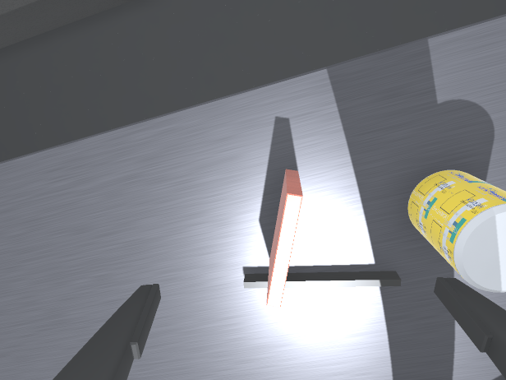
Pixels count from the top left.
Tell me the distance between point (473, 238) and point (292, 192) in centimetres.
13.8 centimeters
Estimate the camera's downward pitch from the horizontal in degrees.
73 deg
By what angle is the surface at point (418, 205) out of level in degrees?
90 deg
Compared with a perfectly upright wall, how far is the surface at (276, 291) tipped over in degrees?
90 deg
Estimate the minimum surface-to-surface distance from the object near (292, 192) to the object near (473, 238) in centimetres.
11.7 centimeters
